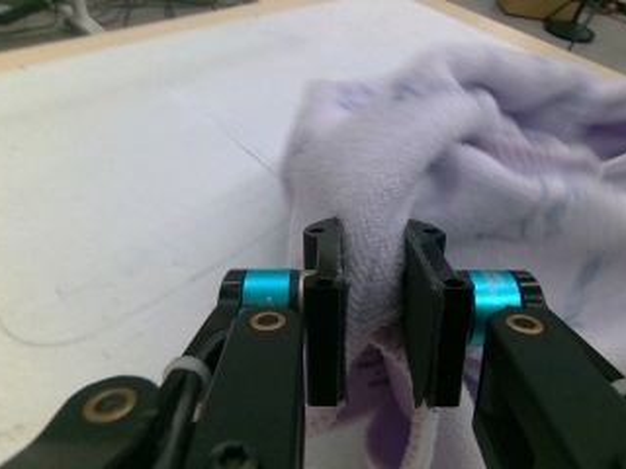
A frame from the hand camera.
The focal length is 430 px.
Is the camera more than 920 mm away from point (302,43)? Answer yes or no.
no

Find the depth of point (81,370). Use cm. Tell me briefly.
Point (81,370) appears at a camera distance of 16.0 cm.

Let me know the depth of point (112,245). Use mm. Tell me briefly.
In camera coordinates, point (112,245) has a depth of 202 mm.

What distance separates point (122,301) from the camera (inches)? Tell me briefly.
The z-distance from the camera to point (122,301) is 7.2 in.

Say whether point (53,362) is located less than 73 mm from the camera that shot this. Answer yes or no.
no

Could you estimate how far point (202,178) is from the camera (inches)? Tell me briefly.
Relative to the camera, point (202,178) sits at a depth of 9.5 in.

